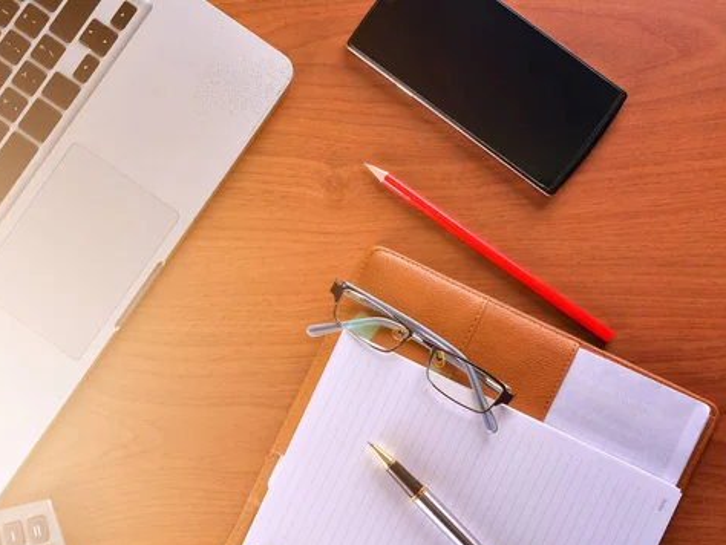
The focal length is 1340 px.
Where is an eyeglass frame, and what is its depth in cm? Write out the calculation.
Position in the image: (428, 345)
Edge pixels: (331, 293), (509, 403)
Size in the image = sqrt((509 - 331)^2 + (403 - 293)^2) = 209 px
Physical size ≈ 12.5 cm
Depth = focal length * physical size / size in the image = 1340 * 12.5 / 209 = 80.1 cm
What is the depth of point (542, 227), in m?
0.829
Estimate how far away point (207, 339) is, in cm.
84.1
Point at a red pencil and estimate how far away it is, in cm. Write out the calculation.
Position in the image: (493, 256)
Edge pixels: (365, 164), (610, 339)
Size in the image = sqrt((610 - 365)^2 + (339 - 164)^2) = 301 px
Physical size ≈ 18.3 cm
Depth = focal length * physical size / size in the image = 1340 * 18.3 / 301 = 81.5 cm
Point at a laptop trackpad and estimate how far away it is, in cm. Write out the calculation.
Position in the image: (77, 251)
Edge pixels: (26, 325), (127, 178)
Size in the image = sqrt((127 - 26)^2 + (325 - 178)^2) = 178 px
Physical size ≈ 10.8 cm
Depth = focal length * physical size / size in the image = 1340 * 10.8 / 178 = 81.3 cm
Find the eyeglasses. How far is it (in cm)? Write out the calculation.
Position in the image: (405, 329)
Edge pixels: (331, 291), (509, 403)
Size in the image = sqrt((509 - 331)^2 + (403 - 291)^2) = 210 px
Physical size ≈ 12.7 cm
Depth = focal length * physical size / size in the image = 1340 * 12.7 / 210 = 81.0 cm
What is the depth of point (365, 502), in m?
0.803
